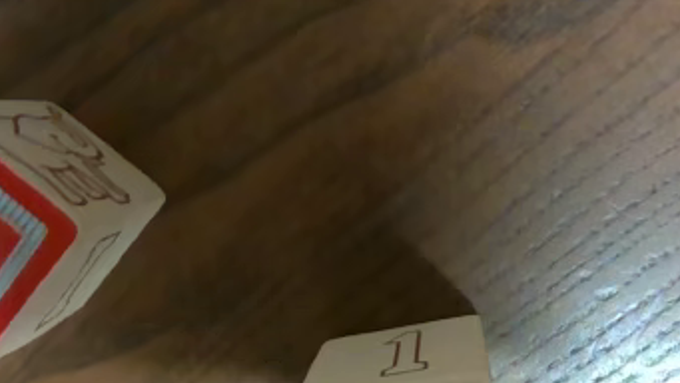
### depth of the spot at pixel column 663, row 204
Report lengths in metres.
Around 0.111 metres.

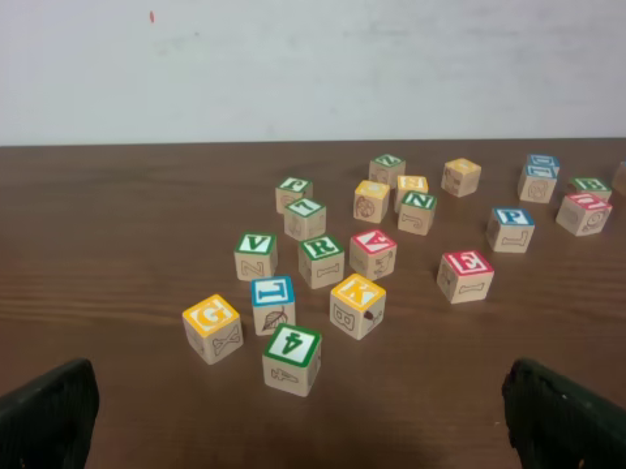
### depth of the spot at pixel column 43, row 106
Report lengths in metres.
Around 0.582 metres.

